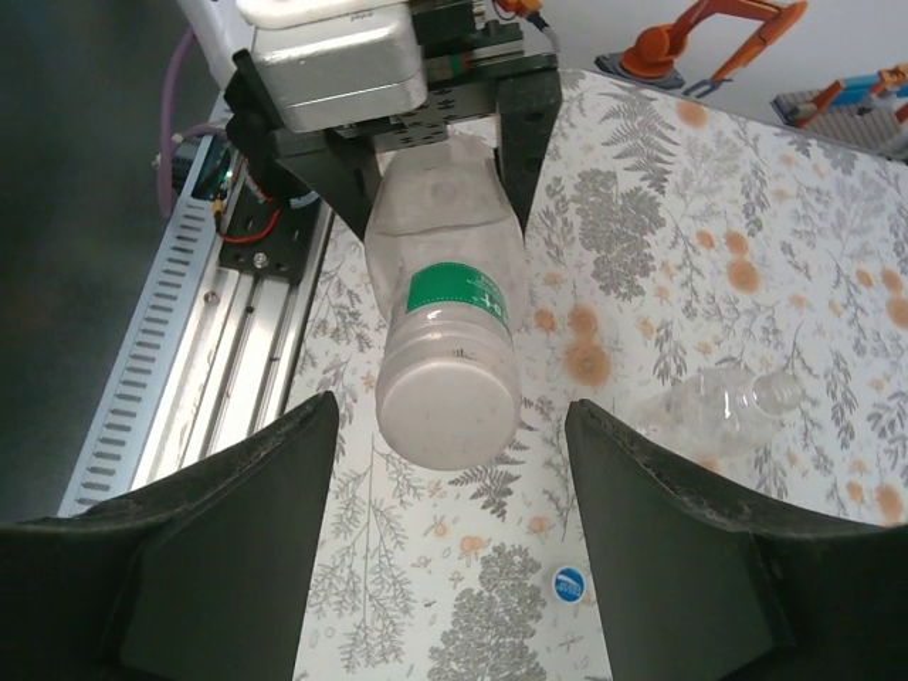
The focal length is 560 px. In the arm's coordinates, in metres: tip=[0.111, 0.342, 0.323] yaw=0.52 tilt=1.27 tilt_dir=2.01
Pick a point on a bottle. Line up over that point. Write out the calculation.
Bottle: at (446, 261)
Where the gripper would land: (450, 410)
Gap right in the picture ~ 0.002 m
Gap up in the picture ~ 0.056 m
Picture right, in the arm's axes = (cos(yaw), sin(yaw)) = (cos(0.52), sin(0.52)) = (0.868, 0.497)
Picture up, in the arm's axes = (-sin(yaw), cos(yaw)) = (-0.497, 0.868)
Move = gap right * picture right + gap up * picture up = 0.002 * (0.868, 0.497) + 0.056 * (-0.497, 0.868) = (-0.026, 0.050) m
Goal = tip + move = (0.111, 0.342) + (-0.026, 0.050) = (0.085, 0.392) m
Length of the move = sqrt((-0.026)**2 + 0.050**2) = 0.056 m
Lined up before the move (within 0.02 m)? 0.056 >= 0.02, so no
